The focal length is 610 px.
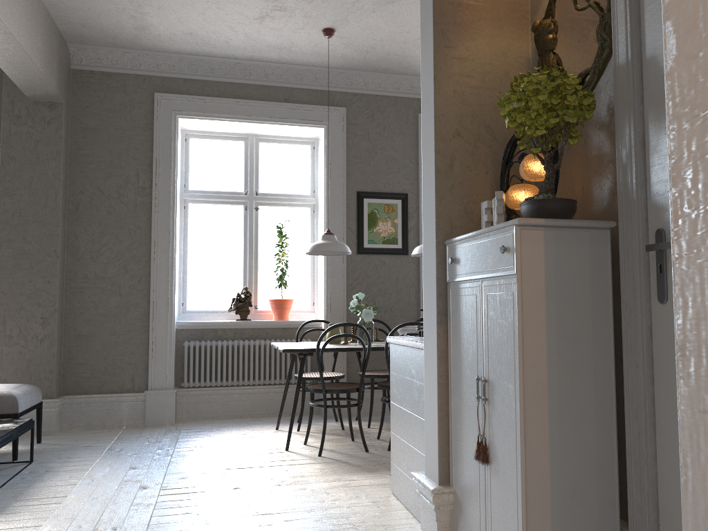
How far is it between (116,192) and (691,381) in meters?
5.51

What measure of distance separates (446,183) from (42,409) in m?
4.12

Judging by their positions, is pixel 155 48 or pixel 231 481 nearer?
pixel 231 481

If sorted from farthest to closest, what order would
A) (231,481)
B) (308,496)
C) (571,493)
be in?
1. (231,481)
2. (308,496)
3. (571,493)

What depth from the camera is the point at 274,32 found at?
5087 mm

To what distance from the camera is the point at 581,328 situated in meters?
1.97

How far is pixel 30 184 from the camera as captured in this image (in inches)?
200

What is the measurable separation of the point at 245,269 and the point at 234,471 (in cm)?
258

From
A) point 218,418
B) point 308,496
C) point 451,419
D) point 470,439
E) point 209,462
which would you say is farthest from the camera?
point 218,418

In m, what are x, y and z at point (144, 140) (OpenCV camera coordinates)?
(-2.13, -1.13, 5.52)

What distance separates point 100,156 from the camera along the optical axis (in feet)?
17.8

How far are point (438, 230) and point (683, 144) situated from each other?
187cm

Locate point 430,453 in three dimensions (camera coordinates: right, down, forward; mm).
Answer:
(211, 794, 2592)

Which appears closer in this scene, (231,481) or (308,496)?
(308,496)

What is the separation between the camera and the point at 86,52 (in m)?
5.38

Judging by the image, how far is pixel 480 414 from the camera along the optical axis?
2206 mm

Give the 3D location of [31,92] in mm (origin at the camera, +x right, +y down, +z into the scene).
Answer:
(-2831, -1399, 4968)

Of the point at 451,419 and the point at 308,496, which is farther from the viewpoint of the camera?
the point at 308,496

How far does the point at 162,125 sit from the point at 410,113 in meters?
2.38

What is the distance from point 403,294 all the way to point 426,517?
3.54 metres

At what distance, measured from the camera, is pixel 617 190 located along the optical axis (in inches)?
79.8

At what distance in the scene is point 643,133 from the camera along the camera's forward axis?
1.96 m

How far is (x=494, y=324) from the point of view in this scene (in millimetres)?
2108
